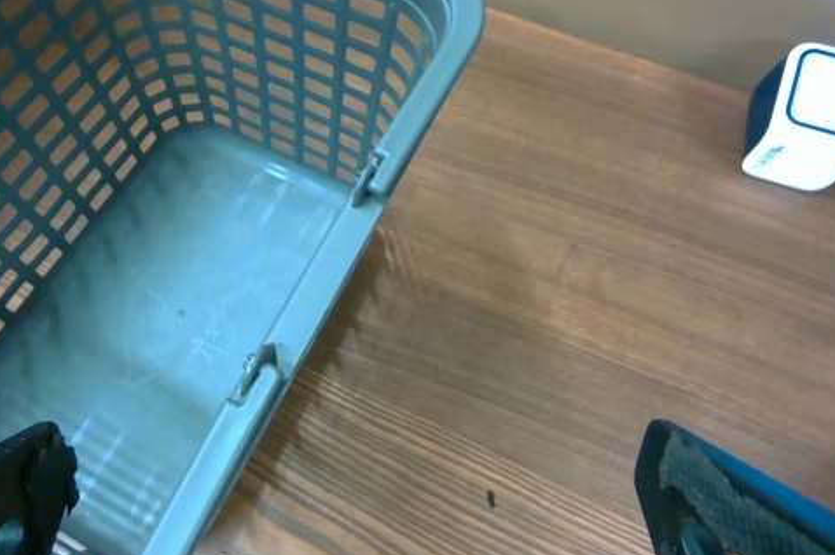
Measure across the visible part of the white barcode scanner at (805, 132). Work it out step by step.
Physical span ≈ 14.4 cm
Endpoints: (792, 188), (826, 45)
Span in pixels = √((826 − 792)² + (188 − 45)²) = 147 px
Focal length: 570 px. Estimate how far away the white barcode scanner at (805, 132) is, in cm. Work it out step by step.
Depth = focal length × physical span ÷ span in pixels = 570 × 14.4 ÷ 147 = 55.8 cm
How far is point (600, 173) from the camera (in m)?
0.602
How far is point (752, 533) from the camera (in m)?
0.068
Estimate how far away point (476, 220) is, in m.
0.572
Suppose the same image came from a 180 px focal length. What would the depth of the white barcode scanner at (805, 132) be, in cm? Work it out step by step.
Depth = focal length × physical span ÷ span in pixels = 180 × 14.4 ÷ 147 = 17.6 cm
